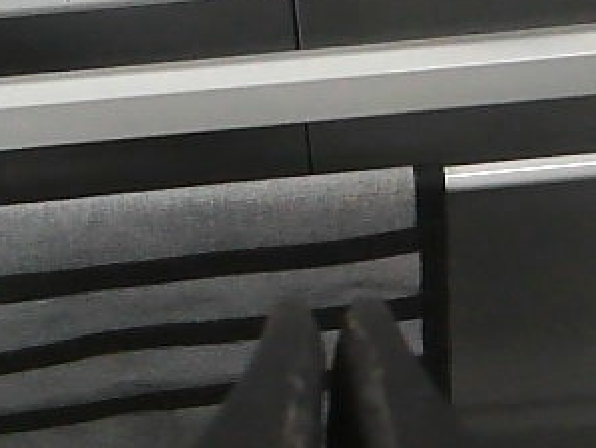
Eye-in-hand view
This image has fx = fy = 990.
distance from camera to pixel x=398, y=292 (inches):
16.4
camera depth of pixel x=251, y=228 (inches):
15.2
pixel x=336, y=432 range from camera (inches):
4.0
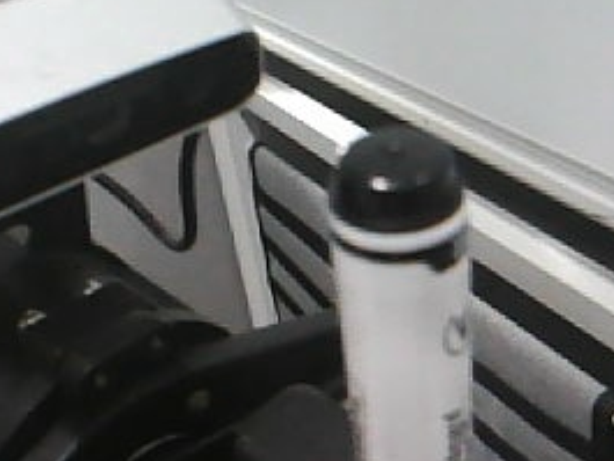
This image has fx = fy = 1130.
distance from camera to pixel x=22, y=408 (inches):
7.9
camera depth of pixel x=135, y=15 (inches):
7.7
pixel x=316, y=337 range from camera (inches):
9.3
